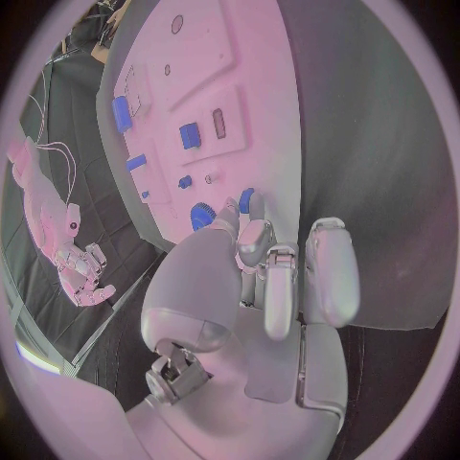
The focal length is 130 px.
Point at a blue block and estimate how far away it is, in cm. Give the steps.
Pixel: (189, 133)
Edges: (187, 125), (193, 146)
Span in the image = sqrt((193 - 187)^2 + (146 - 125)^2) = 22 px
Actual span ≈ 2.1 cm
Distance = focal length * actual span / span in the image = 130 * 2.1 / 22 = 12.4 cm
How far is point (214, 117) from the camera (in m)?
0.112
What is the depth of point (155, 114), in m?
0.152
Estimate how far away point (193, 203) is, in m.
0.214
